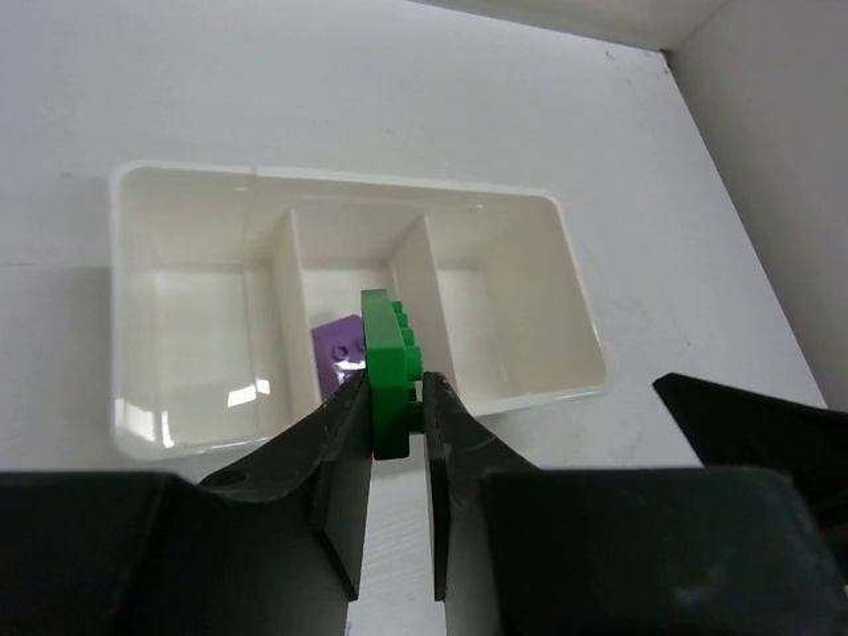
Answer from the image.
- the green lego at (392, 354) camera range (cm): 13
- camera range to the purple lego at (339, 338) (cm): 31
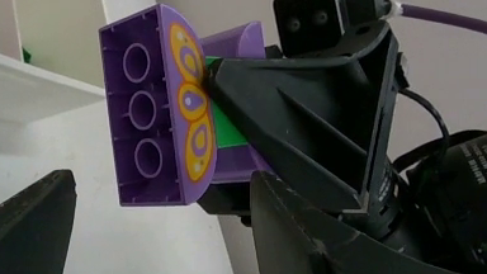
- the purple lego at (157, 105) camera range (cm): 16
